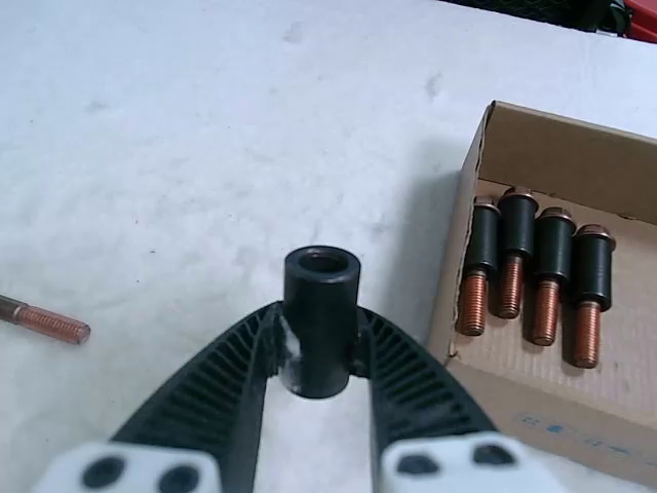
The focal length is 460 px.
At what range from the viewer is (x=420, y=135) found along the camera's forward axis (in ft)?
0.958

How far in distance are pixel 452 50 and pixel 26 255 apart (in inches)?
12.10

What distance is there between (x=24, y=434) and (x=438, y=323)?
16.6 centimetres

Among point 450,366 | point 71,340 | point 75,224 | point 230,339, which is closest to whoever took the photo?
point 230,339

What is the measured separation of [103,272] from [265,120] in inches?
5.22

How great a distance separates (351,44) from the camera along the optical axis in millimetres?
346

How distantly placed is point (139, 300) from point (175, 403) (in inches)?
5.33

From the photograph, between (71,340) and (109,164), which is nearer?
(71,340)

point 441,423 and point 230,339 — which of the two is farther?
point 230,339

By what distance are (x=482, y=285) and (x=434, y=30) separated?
0.241 metres

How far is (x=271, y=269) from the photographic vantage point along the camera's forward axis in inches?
8.91

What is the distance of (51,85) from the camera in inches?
11.66

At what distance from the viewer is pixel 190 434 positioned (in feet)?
0.272

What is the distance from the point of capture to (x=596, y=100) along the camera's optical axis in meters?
0.326

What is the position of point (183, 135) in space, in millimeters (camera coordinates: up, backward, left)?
(67, -278, 93)

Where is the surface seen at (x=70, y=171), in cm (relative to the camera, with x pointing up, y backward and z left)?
(4.2, -25.5, 14.7)

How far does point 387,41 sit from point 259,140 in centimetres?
14.3

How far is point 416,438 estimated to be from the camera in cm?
8.3

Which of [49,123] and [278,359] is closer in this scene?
[278,359]

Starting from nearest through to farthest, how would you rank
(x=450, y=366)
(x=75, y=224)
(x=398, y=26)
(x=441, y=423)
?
1. (x=441, y=423)
2. (x=450, y=366)
3. (x=75, y=224)
4. (x=398, y=26)

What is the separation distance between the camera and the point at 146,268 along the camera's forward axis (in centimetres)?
22.2

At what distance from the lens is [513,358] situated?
0.206m

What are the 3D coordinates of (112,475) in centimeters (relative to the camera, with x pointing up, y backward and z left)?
(-3.5, -7.1, 3.5)
